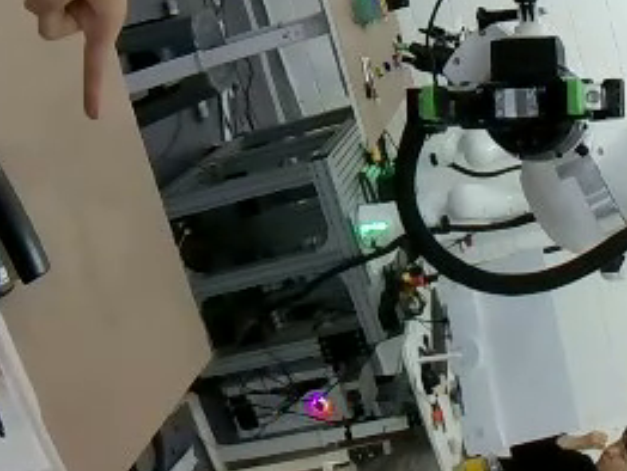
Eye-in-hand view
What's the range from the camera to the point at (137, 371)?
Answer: 0.933 m.
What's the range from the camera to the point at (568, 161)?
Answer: 0.731 m.
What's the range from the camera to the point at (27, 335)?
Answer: 0.761 m.
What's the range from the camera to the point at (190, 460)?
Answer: 2.818 m.
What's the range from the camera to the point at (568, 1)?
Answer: 3.505 m.
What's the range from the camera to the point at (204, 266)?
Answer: 2.933 m.
